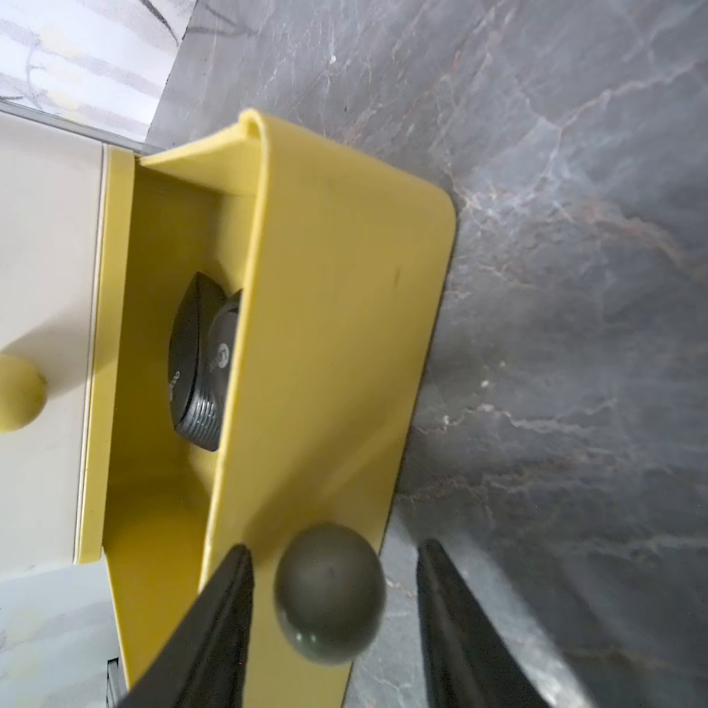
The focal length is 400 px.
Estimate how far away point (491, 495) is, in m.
0.096
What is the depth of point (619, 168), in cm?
7.7
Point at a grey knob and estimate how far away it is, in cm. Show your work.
Location: (327, 576)
Edge pixels: (274, 594), (384, 594)
Apparent size = 384 - 274 = 110 px
Physical size: about 2.5 cm
Depth = focal length * physical size / apparent size = 400 * 2.5 / 110 = 9.1 cm
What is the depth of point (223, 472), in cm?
8.5
